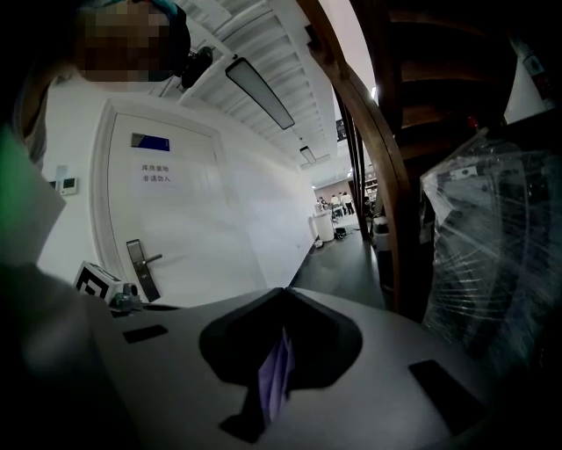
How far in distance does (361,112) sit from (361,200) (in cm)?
162.2

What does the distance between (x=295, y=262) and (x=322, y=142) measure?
3045mm

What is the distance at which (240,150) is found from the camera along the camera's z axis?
1499mm

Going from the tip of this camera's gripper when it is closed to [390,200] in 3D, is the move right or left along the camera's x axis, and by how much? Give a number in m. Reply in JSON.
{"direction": "right", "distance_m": 0.610}

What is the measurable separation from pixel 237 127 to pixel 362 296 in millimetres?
2576

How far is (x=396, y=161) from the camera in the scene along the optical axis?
57.1 centimetres

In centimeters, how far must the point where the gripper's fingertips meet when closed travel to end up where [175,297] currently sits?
86.0

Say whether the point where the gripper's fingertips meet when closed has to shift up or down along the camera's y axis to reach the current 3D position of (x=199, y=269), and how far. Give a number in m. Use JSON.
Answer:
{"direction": "down", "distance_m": 0.243}

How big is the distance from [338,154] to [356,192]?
263.6 cm

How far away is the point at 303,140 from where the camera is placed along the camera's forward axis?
9.061 feet

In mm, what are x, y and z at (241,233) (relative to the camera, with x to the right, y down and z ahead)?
(-410, 78, 1214)

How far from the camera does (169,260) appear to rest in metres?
0.618

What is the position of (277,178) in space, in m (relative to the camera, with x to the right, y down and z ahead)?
(-0.135, -0.833, 2.315)

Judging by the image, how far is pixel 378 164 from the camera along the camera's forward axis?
0.640 m

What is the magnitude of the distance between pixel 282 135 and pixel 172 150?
2.196 meters

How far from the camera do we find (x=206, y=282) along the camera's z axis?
0.793 metres

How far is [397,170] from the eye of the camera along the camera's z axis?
580 mm

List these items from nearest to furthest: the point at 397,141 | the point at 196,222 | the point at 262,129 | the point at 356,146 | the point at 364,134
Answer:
the point at 397,141
the point at 364,134
the point at 196,222
the point at 356,146
the point at 262,129

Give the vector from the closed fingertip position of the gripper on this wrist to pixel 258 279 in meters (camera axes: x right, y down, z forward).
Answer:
(-0.253, 0.487, 1.156)

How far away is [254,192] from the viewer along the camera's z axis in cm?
157.0

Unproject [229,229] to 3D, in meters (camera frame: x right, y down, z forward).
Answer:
(-0.476, 0.041, 1.102)

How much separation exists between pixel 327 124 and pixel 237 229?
2545mm

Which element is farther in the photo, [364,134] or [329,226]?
[329,226]

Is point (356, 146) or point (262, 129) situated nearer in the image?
point (356, 146)

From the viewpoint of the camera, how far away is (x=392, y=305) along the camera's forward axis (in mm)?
865

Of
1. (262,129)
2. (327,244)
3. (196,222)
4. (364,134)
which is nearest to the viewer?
(364,134)

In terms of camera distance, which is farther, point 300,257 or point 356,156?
point 300,257
